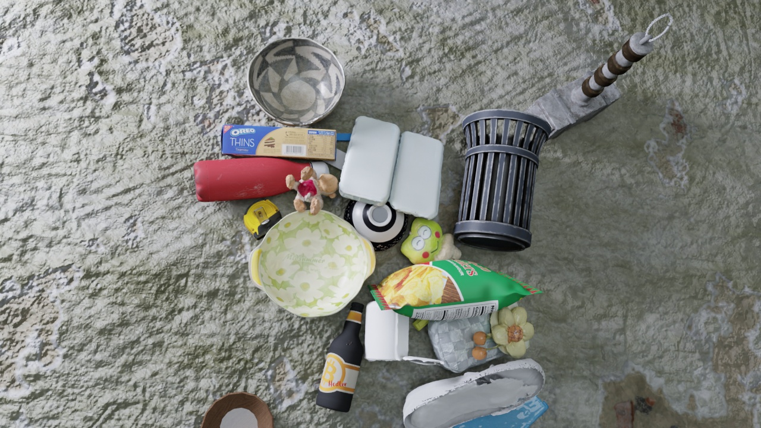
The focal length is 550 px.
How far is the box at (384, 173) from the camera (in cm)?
101.7
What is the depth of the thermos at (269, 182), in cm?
98.7
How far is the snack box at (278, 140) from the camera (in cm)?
100.4
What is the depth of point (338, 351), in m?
0.911
